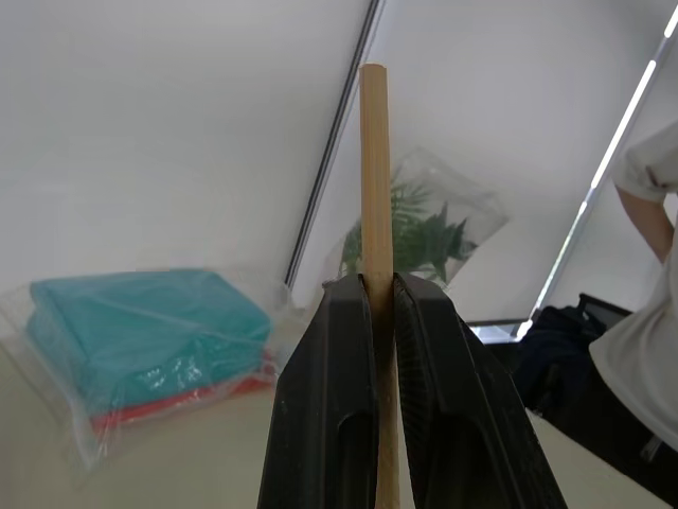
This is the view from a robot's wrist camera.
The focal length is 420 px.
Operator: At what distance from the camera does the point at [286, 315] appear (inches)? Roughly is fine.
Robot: 23 inches
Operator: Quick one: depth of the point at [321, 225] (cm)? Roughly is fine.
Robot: 93 centimetres
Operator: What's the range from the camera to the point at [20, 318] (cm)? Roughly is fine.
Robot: 45 centimetres
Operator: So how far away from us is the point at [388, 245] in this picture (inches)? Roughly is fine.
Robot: 4 inches
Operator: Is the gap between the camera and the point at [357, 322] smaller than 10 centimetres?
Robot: yes
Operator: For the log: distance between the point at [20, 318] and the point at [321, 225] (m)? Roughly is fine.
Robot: 0.59 metres
